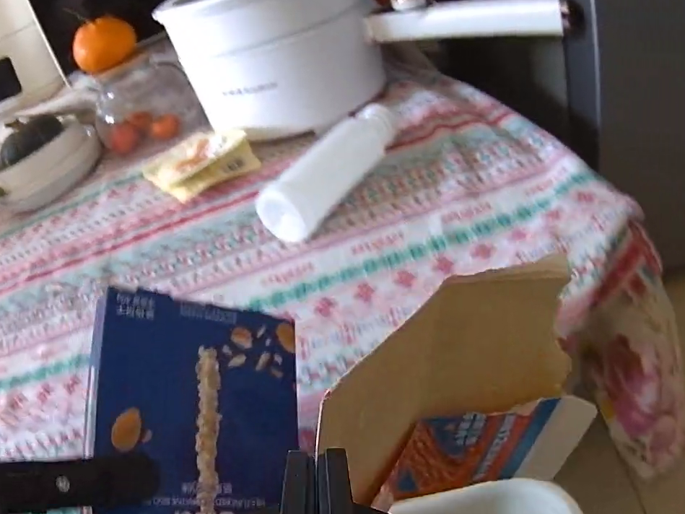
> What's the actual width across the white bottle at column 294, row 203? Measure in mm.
Looks like 50 millimeters.
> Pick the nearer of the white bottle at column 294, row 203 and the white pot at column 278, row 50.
It looks like the white bottle is nearer.
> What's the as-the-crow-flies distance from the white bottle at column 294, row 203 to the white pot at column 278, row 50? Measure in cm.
They're about 19.3 centimeters apart.
